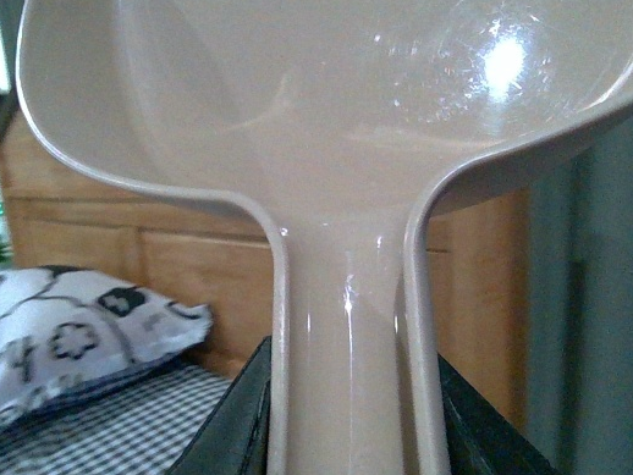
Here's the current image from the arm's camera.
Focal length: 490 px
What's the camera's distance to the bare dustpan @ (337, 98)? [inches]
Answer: 7.2in.
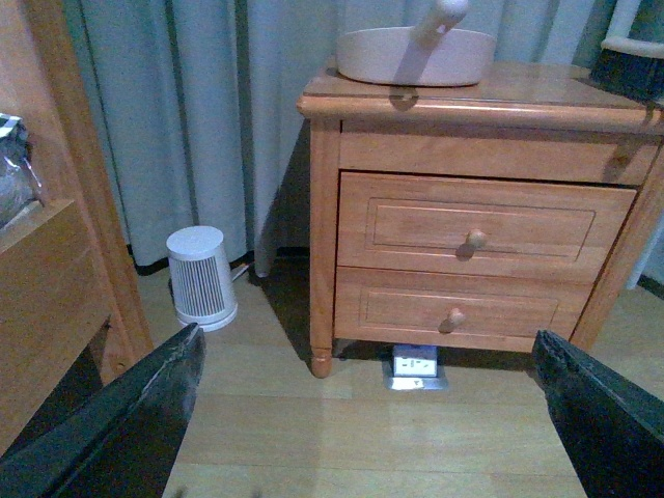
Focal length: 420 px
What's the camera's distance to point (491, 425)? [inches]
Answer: 26.8in.
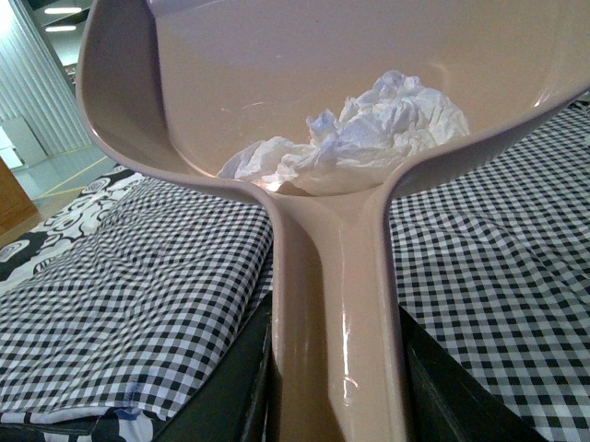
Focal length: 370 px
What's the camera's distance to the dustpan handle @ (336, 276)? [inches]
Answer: 3.8in.
